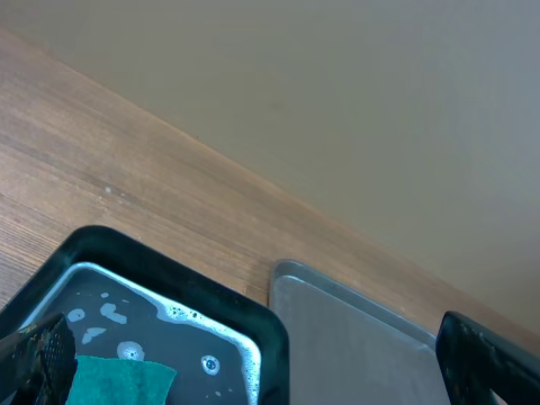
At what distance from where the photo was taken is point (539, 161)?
2.024 feet

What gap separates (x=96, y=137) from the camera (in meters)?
0.44

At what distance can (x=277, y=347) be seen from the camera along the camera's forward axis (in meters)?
0.30

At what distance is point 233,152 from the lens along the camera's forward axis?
2.026ft

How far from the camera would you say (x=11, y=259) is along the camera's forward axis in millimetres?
257

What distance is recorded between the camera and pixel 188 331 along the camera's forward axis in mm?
290

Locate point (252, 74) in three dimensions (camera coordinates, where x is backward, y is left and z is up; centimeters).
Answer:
(-55.6, 2.7, 19.5)

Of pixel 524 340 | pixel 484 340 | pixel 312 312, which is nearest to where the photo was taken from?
pixel 484 340

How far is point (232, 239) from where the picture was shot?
43.6 centimetres

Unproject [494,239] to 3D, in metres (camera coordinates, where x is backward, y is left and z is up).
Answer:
(-0.694, -0.419, -0.068)

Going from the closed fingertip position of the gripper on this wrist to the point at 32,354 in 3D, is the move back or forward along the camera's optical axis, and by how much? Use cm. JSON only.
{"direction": "back", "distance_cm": 1.9}

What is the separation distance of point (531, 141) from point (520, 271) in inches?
10.93

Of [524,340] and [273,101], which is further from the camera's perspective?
[524,340]

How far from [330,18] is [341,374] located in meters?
0.46

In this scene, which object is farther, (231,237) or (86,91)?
(86,91)

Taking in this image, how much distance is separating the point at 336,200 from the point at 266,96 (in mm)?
224

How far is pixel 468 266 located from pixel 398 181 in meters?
0.25

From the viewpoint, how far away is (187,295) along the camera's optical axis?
0.989 ft

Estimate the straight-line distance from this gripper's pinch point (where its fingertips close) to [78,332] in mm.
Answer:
198

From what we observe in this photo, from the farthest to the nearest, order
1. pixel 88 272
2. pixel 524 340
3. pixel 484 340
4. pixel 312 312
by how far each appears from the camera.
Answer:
pixel 524 340 → pixel 312 312 → pixel 88 272 → pixel 484 340

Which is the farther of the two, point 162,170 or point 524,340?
point 524,340

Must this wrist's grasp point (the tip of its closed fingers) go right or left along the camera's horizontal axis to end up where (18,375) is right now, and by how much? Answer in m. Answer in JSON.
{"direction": "left", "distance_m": 0.047}

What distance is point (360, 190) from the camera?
2.133 ft

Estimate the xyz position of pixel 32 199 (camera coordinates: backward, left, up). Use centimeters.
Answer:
(-31.0, 20.9, 0.3)

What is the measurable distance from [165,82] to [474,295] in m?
0.72

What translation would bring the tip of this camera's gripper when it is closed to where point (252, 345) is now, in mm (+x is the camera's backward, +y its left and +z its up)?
(-215, 11, -88)
